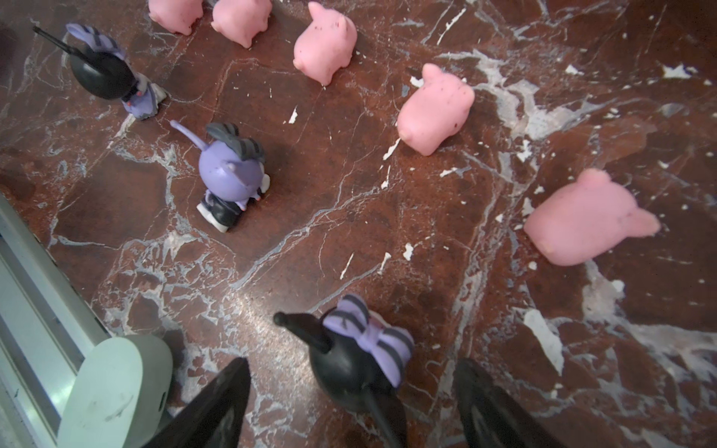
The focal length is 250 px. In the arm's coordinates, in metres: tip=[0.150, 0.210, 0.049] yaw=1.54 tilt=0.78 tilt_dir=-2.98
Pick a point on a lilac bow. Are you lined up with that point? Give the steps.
Lilac bow: pixel (392, 352)
Where the gripper would land if it went straight down: (351, 369)
Error right in the image ≈ 0.017 m
Error up in the image ≈ 0.009 m
Image right, in the arm's axes = (cos(yaw), sin(yaw)) = (cos(1.54), sin(1.54)) = (0.031, 1.000)
Image up, in the arm's axes = (-sin(yaw), cos(yaw)) = (-1.000, 0.031)
Move = error right × image right + error up × image up = 0.017 × (0.031, 1.000) + 0.009 × (-1.000, 0.031) = (-0.008, 0.017) m
Target = tip + move = (0.150, 0.210) + (-0.008, 0.017) = (0.142, 0.227) m
Length of the move = √((-0.008)² + 0.017²) = 0.019 m
Lined up (within 0.02 m)? 0.019 < 0.02, so yes
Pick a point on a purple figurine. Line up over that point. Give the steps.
Purple figurine: pixel (230, 171)
Where the gripper would land if it went straight down: (351, 369)
Error right in the image ≈ -0.060 m
Error up in the image ≈ 0.081 m
Image right, in the arm's axes = (cos(yaw), sin(yaw)) = (cos(1.54), sin(1.54)) = (0.031, 1.000)
Image up, in the arm's axes = (-sin(yaw), cos(yaw)) = (-1.000, 0.031)
Move = error right × image right + error up × image up = -0.060 × (0.031, 1.000) + 0.081 × (-1.000, 0.031) = (-0.083, -0.057) m
Target = tip + move = (0.150, 0.210) + (-0.083, -0.057) = (0.067, 0.153) m
Length of the move = √((-0.083)² + (-0.057)²) = 0.101 m
Already lined up (within 0.02 m)? 0.101 ≥ 0.02, so no
